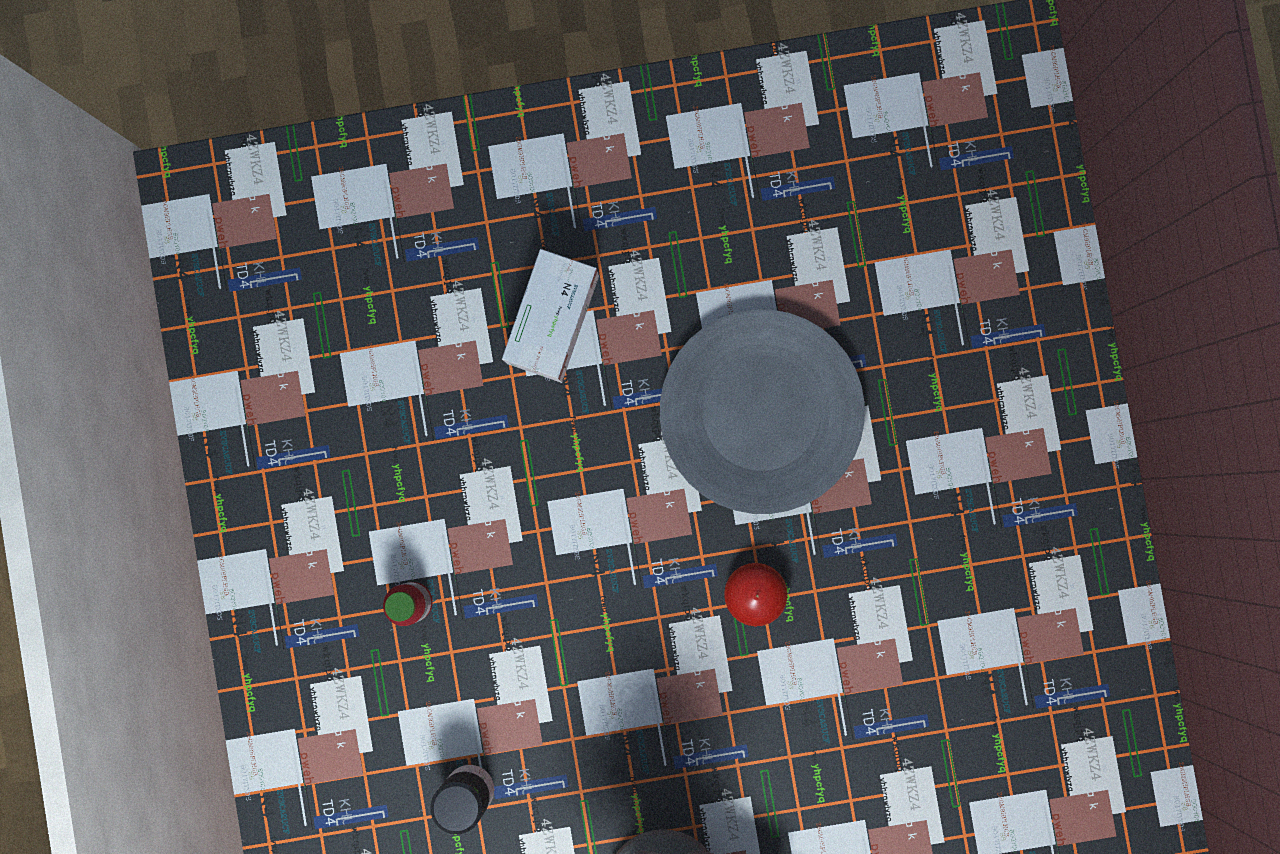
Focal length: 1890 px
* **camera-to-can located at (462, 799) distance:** 1.91 m
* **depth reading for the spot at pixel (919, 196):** 2.06 m
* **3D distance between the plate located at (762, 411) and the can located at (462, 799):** 0.52 m
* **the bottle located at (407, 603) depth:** 1.95 m
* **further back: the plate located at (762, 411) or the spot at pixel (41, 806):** the spot at pixel (41, 806)
